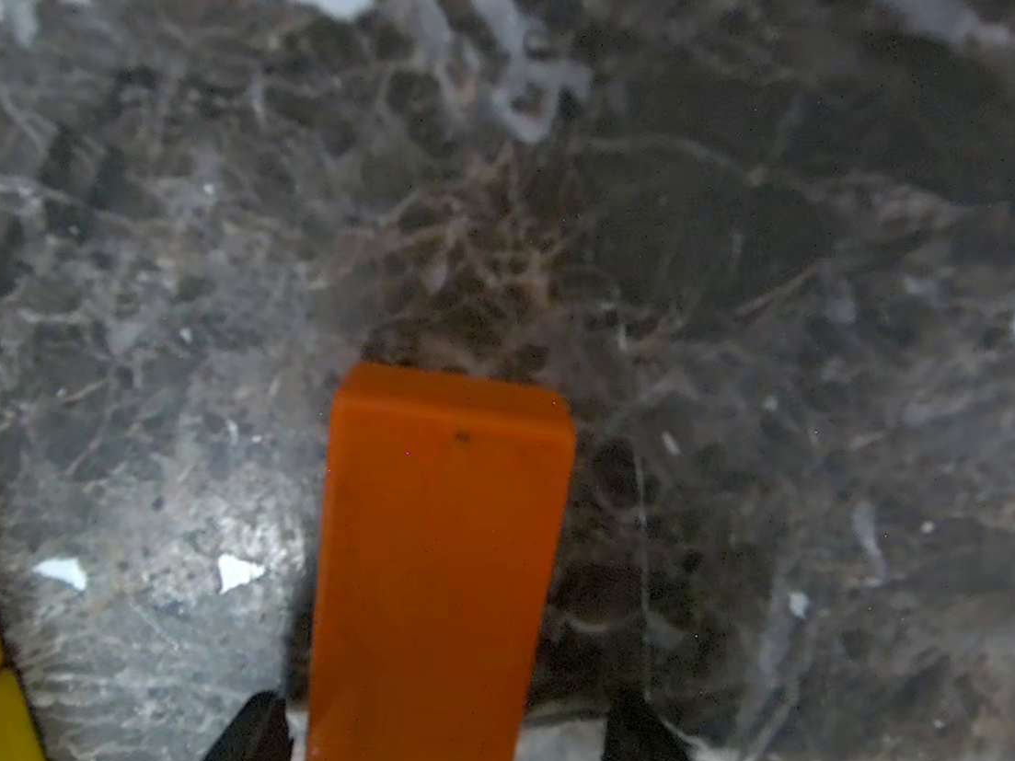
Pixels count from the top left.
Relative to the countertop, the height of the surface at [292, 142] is 0.0 centimetres.
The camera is 8.0 centimetres above the countertop.
